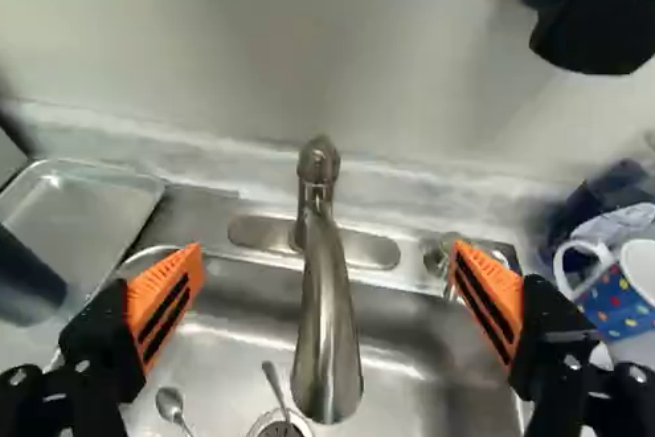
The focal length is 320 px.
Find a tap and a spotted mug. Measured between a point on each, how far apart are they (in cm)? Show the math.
Tap: at (326, 330), depth ≈ 21.7 cm
Spotted mug: at (642, 297), depth ≈ 30.6 cm
Difference in the image plane ≈ 31.6 cm
Depth difference = 30.6 - 21.7 = 8.9 cm
Straight-line distance = √(difference in the image plane² + depth difference²) = √(31.6² + 8.9²) = 32.8 cm
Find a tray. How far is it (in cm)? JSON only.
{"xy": [99, 197], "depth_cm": 50.8}
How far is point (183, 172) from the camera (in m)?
0.532
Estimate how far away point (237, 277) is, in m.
0.497
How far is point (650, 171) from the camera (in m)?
0.361
